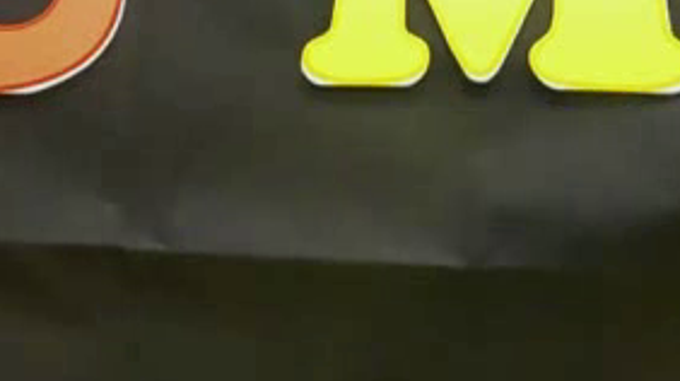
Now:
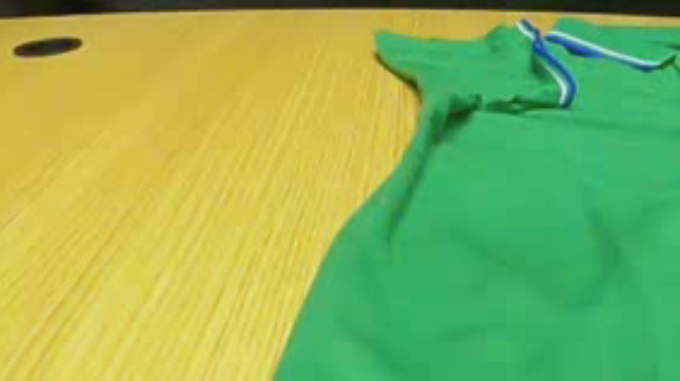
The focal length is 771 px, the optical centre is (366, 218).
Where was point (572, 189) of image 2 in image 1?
out of view
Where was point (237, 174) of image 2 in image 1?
out of view
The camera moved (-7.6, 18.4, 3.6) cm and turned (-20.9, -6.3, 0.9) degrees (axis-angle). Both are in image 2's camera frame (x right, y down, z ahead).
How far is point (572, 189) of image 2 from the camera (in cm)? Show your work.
Same point in image 1: out of view, so can't triangulate
Depth ~ 31.1 cm
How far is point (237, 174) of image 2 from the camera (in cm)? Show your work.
Same point in image 1: out of view, so can't triangulate
Depth ~ 33.6 cm
